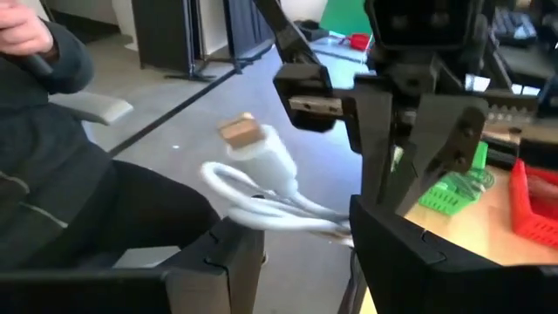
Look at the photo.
To line the gripper up with the tan USB plug @ (237,131), it should move 2 centimeters to the left and 3 centimeters up.
